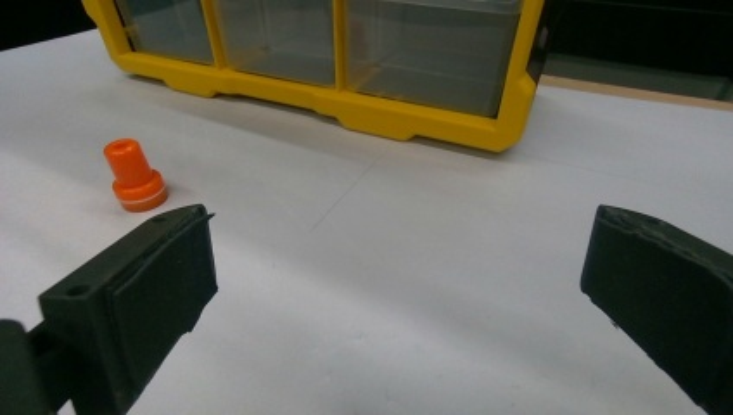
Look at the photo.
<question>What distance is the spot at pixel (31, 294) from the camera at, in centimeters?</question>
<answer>16.8 centimeters.</answer>
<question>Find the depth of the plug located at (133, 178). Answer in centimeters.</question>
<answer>20.5 centimeters.</answer>
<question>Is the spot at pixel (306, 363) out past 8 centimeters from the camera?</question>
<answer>Yes.</answer>
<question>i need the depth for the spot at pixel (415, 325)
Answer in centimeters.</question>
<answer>16.0 centimeters.</answer>
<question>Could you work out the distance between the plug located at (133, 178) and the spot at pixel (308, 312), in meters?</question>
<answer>0.126 meters.</answer>
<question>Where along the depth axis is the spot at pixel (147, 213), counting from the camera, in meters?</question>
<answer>0.215 meters.</answer>
